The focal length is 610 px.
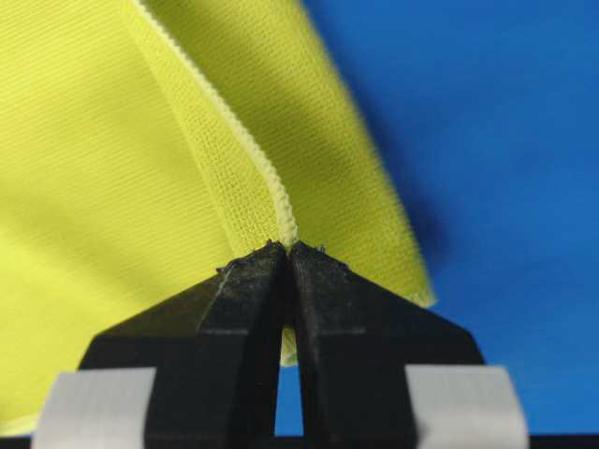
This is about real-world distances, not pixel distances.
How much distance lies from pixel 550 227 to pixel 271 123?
4.12 inches

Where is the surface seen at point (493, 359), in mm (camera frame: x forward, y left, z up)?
(213, -69, -44)

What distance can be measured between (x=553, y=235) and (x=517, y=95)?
0.05 m

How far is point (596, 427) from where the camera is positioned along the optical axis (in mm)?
209

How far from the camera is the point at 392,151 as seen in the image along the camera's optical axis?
22.2 centimetres

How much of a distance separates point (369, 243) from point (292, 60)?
0.209 feet

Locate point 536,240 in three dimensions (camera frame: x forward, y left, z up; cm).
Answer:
(21.4, -8.5, -0.3)

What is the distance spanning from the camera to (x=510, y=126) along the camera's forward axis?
218 mm

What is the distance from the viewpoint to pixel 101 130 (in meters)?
0.20

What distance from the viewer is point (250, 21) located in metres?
0.20

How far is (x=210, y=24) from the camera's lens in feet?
0.64

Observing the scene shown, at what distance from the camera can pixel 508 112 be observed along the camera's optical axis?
0.22m

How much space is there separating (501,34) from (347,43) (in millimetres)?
55

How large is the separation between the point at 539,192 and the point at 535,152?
14 millimetres

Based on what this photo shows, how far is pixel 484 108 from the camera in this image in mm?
219

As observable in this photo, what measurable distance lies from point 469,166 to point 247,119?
83 millimetres

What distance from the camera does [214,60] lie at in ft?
0.64

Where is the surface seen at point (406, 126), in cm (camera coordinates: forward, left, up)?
(22.2, -4.1, 3.9)
